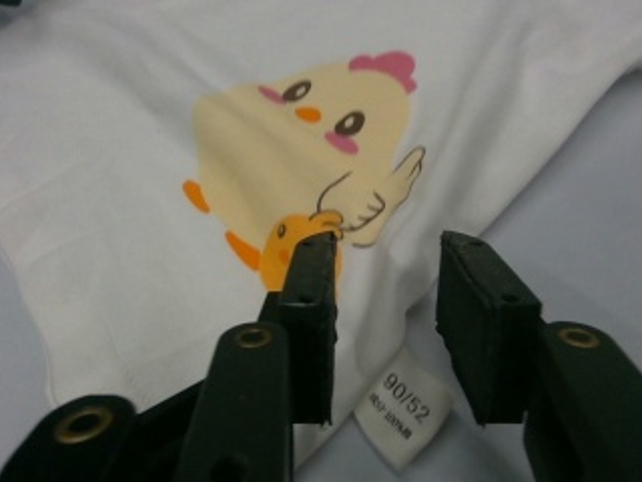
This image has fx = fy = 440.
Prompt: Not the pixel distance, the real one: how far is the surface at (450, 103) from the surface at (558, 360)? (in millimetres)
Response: 113 mm

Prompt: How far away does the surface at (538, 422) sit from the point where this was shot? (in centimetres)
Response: 6.5 cm

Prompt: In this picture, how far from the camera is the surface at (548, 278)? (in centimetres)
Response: 11.6 cm

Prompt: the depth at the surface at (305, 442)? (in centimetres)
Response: 10.1 cm

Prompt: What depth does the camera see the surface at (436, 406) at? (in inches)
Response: 4.1 in

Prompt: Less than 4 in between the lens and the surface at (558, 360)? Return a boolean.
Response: true

